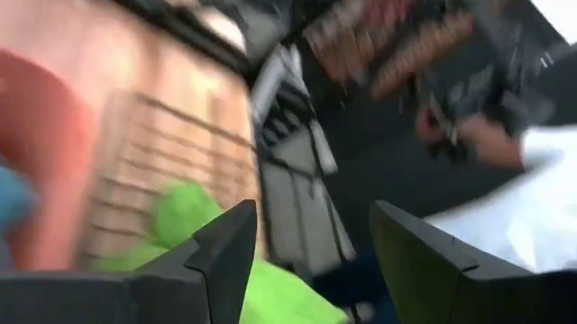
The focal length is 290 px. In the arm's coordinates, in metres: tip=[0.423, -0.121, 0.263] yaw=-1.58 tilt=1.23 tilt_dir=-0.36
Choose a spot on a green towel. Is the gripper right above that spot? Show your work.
Green towel: at (180, 220)
Where the gripper would land: below the picture
Error right in the picture ~ 0.040 m
Error up in the picture ~ 0.116 m
Picture right, in the arm's axes = (cos(yaw), sin(yaw)) = (cos(-1.58), sin(-1.58)) = (-0.009, -1.000)
Picture up, in the arm's axes = (-sin(yaw), cos(yaw)) = (1.000, -0.009)
Move = error right * picture right + error up * picture up = 0.040 * (-0.009, -1.000) + 0.116 * (1.000, -0.009) = (0.116, -0.041) m
New position = tip + move = (0.423, -0.121) + (0.116, -0.041) = (0.539, -0.162) m
Length of the move = sqrt(0.116**2 + (-0.041)**2) = 0.123 m
Lined up (within 0.02 m)? 0.123 >= 0.02, so no
